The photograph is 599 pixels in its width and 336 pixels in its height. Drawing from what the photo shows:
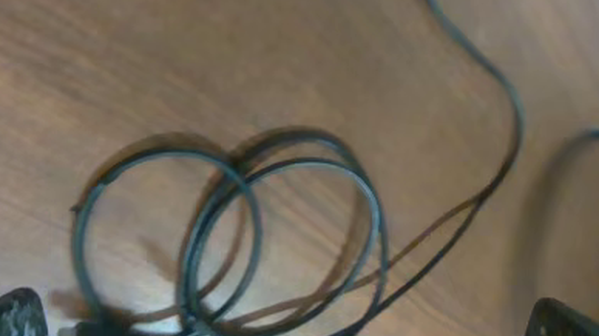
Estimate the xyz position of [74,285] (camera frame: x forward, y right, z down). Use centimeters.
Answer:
(27.9, -12.5, 6.5)

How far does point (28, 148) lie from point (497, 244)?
1.436 ft

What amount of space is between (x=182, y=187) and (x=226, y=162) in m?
0.030

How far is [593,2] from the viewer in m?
0.503

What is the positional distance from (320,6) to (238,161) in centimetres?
11.4

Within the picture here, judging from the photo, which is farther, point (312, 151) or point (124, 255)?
point (312, 151)

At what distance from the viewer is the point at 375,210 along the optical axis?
1.297ft

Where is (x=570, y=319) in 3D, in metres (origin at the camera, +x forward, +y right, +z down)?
(0.085, 0.046, 0.026)

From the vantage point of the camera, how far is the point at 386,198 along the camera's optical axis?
0.404m

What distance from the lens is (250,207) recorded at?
32.9 centimetres

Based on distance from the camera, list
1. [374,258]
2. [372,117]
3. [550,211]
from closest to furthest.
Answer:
[372,117] < [374,258] < [550,211]

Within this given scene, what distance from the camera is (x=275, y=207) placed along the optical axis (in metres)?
0.344

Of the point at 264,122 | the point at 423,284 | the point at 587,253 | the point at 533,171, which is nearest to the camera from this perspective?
the point at 264,122

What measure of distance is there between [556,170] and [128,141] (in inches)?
18.09

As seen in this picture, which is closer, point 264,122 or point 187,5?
point 187,5

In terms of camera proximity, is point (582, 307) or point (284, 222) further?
point (582, 307)

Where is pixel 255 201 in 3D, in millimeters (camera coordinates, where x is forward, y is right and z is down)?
(327, -29, 21)

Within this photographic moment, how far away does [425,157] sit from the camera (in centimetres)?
41.8

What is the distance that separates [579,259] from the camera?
0.629 meters

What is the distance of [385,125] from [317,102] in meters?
0.068

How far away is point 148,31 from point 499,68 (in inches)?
12.37

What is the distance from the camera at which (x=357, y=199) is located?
38.6cm

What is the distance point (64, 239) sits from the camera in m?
0.270
